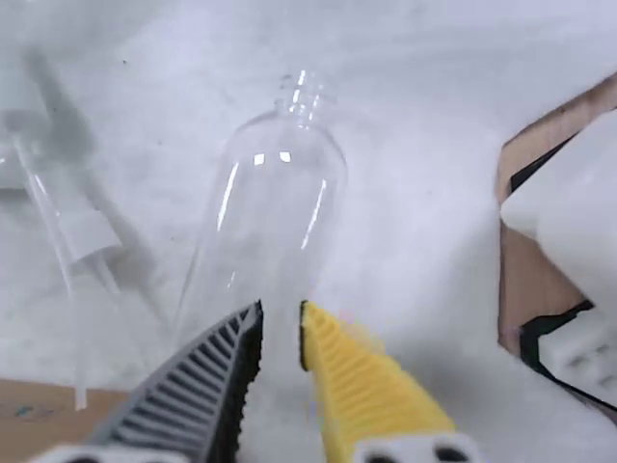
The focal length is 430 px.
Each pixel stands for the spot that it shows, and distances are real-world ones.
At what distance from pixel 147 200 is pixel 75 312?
0.071 metres

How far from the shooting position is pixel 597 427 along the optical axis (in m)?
0.157

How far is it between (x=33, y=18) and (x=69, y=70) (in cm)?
3.0

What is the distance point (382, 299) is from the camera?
170 mm

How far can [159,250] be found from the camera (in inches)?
7.59

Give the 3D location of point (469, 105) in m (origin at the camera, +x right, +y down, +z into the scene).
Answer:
(0.054, -0.044, 0.153)

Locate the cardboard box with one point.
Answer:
[516,279]

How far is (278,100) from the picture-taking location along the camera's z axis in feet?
0.553

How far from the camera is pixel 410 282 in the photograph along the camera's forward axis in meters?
0.166

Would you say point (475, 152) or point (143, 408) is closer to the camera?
point (143, 408)

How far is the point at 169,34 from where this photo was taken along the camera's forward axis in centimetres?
17.6

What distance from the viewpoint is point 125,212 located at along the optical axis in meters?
0.193

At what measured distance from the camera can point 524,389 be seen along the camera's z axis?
16.2 centimetres

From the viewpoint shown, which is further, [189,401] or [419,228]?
[419,228]

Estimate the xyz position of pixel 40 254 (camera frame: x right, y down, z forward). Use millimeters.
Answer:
(-133, 12, 212)

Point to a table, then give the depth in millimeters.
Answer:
[434, 117], 156 millimeters

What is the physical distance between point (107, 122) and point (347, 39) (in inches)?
4.24

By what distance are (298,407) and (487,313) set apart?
0.287 feet

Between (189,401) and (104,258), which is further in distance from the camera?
(104,258)
